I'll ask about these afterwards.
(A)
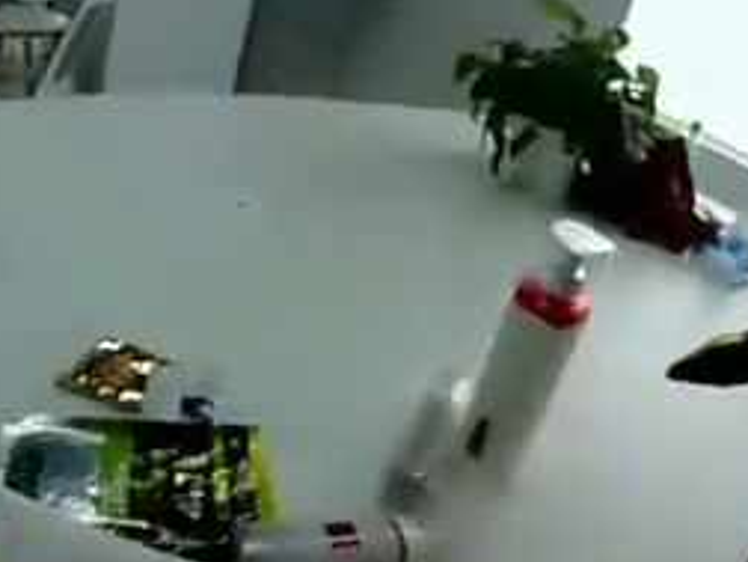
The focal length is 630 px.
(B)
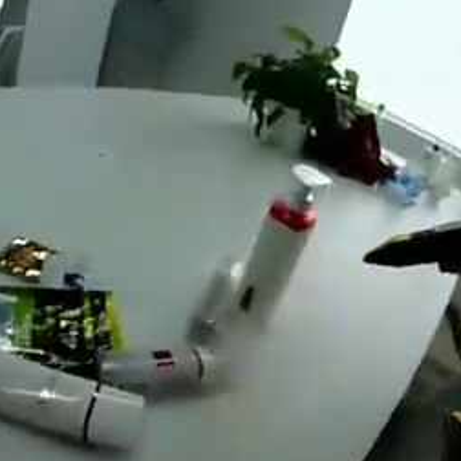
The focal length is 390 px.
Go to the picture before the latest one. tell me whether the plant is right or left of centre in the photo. Right.
